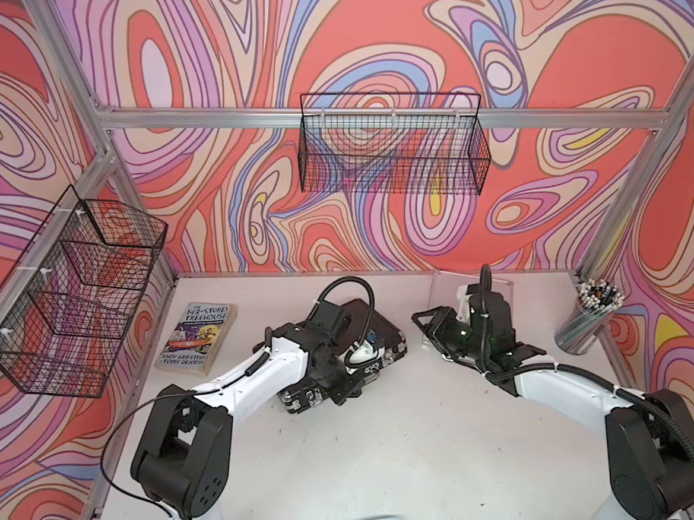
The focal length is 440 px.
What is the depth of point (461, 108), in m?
0.91
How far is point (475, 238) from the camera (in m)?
1.18
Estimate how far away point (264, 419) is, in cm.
95.5
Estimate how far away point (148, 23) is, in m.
0.79
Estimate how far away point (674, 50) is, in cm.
83.3
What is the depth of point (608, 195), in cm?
108.0
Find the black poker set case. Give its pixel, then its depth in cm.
(374, 341), 80.8 cm
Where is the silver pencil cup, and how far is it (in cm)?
(597, 300), 92.9 cm
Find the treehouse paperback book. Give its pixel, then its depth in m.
(199, 335), 1.054 m
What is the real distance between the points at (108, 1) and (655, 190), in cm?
116.2
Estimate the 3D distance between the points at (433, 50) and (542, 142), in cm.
32.9
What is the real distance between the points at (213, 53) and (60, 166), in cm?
35.9
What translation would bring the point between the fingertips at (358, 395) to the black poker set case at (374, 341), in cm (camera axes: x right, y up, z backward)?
2.9, 11.5, 8.2
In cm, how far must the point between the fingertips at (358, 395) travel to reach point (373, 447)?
11.9
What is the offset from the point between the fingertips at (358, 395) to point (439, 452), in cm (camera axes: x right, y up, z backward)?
16.8, -12.3, -1.6
